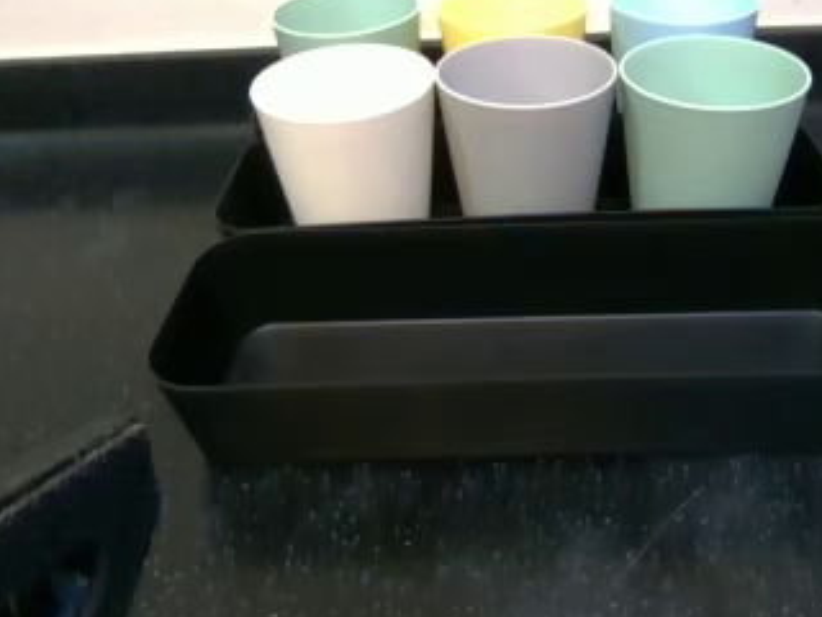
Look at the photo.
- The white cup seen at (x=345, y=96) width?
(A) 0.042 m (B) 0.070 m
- (B)
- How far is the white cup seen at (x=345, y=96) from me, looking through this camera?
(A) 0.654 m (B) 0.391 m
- (B)
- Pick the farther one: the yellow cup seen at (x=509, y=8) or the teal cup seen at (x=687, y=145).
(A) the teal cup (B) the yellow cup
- (B)
